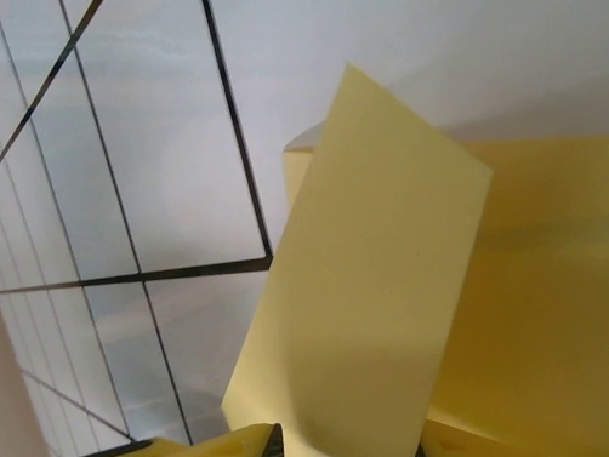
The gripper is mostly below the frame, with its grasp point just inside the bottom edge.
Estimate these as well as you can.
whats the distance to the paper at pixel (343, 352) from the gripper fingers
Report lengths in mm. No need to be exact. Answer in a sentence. From the fingertips, the distance to the paper at pixel (343, 352) comes to 21 mm.
